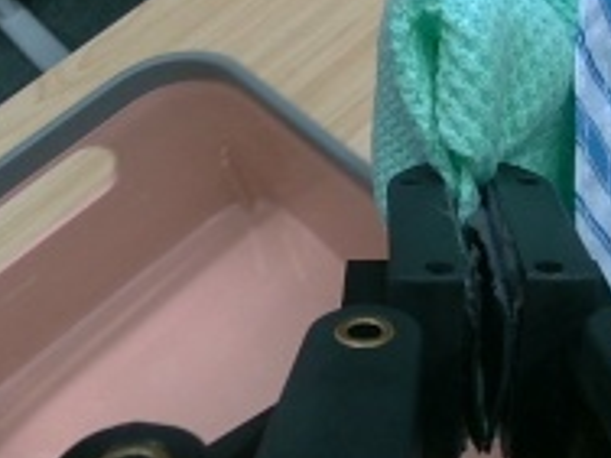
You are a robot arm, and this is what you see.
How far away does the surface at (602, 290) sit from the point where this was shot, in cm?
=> Approximately 7.8 centimetres.
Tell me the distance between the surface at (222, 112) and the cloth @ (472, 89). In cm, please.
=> Approximately 19.8 centimetres.
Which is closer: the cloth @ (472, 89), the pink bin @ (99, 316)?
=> The cloth.
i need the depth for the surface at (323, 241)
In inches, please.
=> Approximately 12.3 inches.
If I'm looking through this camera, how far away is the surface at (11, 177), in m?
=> Approximately 0.272 metres.
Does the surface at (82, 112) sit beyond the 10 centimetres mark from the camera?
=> Yes.
